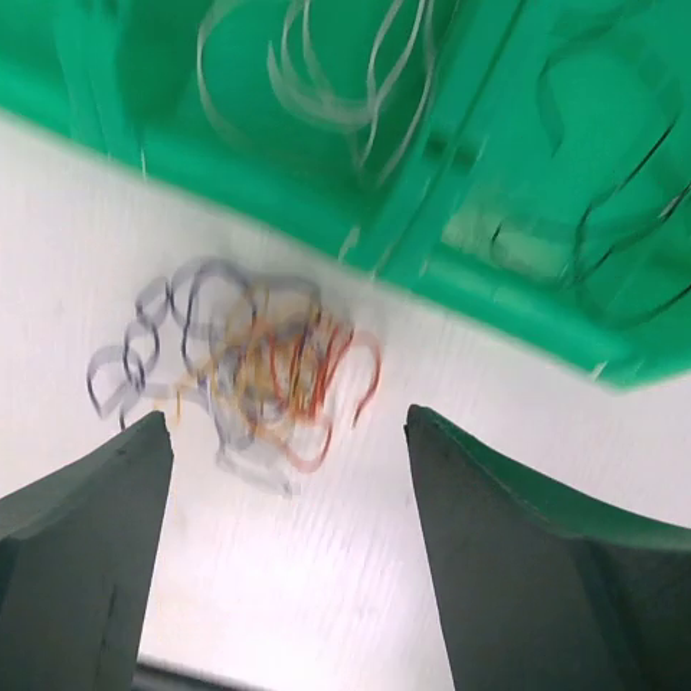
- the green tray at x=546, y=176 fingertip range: 6.8 in
